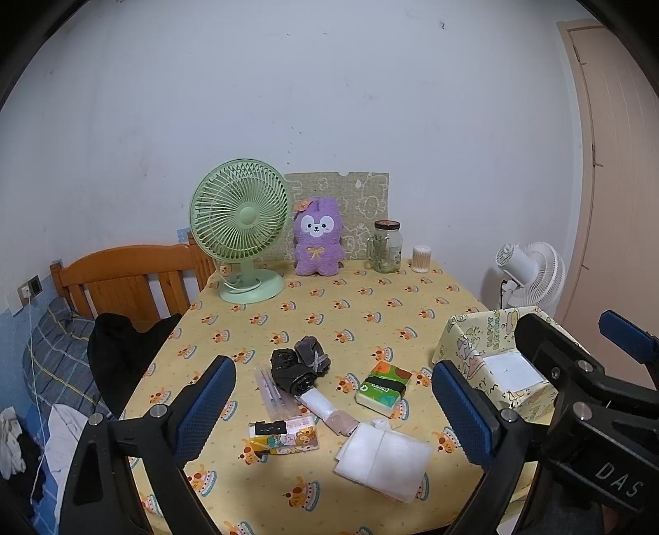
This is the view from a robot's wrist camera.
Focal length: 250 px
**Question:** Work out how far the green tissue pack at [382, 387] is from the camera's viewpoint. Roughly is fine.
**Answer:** 0.31 m

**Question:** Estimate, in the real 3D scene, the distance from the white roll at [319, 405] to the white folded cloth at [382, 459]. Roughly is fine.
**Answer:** 0.11 m

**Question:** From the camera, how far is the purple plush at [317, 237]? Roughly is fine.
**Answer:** 0.68 m

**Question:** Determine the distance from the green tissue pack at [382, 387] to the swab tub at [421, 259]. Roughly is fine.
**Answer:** 0.49 m

